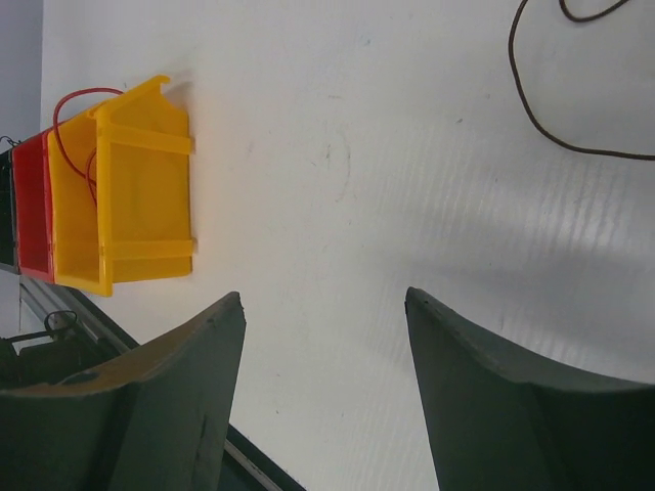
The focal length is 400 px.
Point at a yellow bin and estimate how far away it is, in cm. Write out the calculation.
Location: (135, 237)
Endpoints: (117, 97), (126, 280)
Size in the image = sqrt((126 - 117)^2 + (280 - 97)^2) = 183 px
True size: about 14.0 cm
Distance = focal length * true size / size in the image = 400 * 14.0 / 183 = 30.6 cm
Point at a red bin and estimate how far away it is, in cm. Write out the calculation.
Location: (31, 166)
Endpoints: (31, 139), (35, 278)
Size in the image = sqrt((35 - 31)^2 + (278 - 139)^2) = 139 px
True size: about 15.2 cm
Distance = focal length * true size / size in the image = 400 * 15.2 / 139 = 43.7 cm
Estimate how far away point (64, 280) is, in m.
0.357
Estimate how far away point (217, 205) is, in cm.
33.2
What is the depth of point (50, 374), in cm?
47.2
